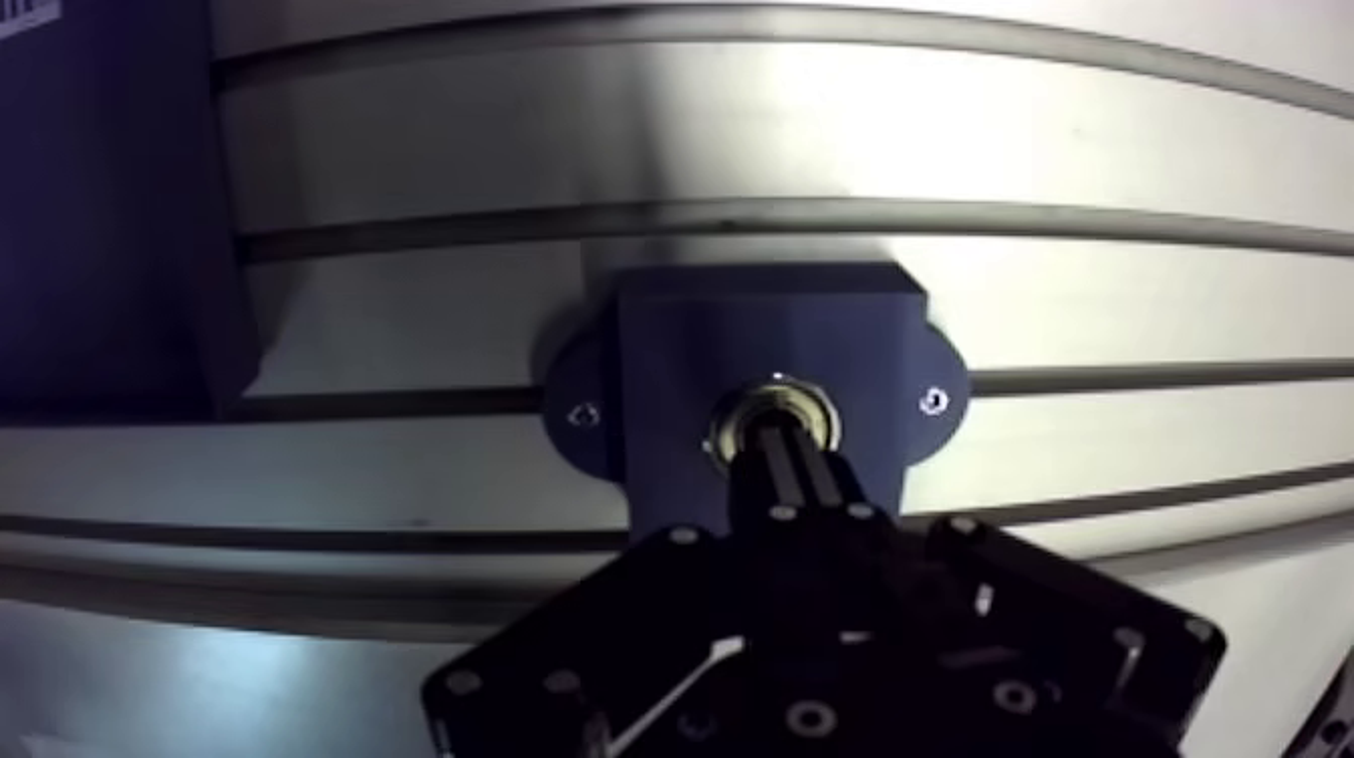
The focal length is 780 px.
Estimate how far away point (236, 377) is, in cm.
19.1
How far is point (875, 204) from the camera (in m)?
0.20
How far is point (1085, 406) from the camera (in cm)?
21.8
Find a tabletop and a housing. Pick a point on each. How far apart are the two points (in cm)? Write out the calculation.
Tabletop: at (806, 144), depth ≈ 18.4 cm
Housing: at (675, 353), depth ≈ 18.3 cm
Difference in the image plane ≈ 6.2 cm
Depth difference = 18.4 - 18.3 = 0.1 cm
Straight-line distance = √(difference in the image plane² + depth difference²) = √(6.2² + 0.1²) = 6.2 cm
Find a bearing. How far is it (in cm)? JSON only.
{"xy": [776, 390], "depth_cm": 18.2}
